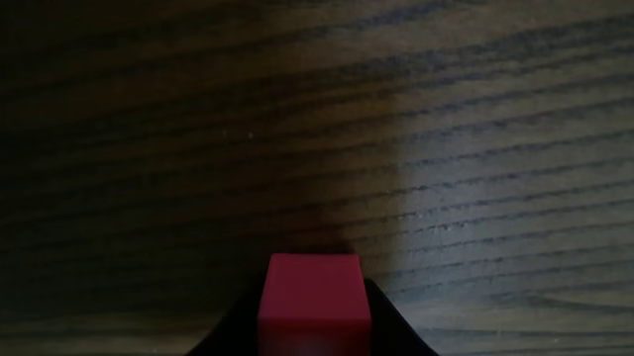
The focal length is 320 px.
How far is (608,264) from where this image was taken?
0.104 m

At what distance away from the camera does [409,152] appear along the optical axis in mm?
90

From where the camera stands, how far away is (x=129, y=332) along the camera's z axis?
0.331 feet

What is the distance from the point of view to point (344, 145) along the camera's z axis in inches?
3.39

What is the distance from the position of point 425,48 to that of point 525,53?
0.089ft

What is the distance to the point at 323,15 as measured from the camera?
7.7 centimetres

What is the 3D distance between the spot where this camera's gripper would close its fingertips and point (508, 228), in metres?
0.064

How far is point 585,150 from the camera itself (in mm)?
92

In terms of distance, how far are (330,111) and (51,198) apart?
3.10 inches

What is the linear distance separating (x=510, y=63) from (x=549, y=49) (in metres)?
0.010

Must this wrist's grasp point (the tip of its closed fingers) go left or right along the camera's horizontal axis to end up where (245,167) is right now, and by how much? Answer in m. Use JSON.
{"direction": "left", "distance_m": 0.018}

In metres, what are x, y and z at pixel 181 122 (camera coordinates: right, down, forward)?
(-0.033, -0.015, 0.082)

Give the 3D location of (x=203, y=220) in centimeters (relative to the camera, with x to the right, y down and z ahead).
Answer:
(-3.0, 1.2, 9.0)

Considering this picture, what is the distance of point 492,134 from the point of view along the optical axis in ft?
0.293

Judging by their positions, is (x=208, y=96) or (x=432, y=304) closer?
(x=208, y=96)

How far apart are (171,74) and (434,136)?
2.77 inches

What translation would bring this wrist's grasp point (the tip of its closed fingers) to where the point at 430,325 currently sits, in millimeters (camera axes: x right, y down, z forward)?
(40, 13, 10)

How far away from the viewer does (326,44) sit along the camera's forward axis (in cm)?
7.9

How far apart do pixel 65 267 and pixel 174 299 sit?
0.105 ft

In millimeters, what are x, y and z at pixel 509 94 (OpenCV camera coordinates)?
(54, -23, 86)

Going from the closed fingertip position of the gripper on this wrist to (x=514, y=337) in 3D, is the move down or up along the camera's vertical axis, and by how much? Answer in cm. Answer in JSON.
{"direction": "down", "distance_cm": 1.9}

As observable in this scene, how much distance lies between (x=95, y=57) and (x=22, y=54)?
1.7cm

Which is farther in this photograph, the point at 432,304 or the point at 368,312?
the point at 432,304

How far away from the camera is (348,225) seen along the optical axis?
0.094 metres
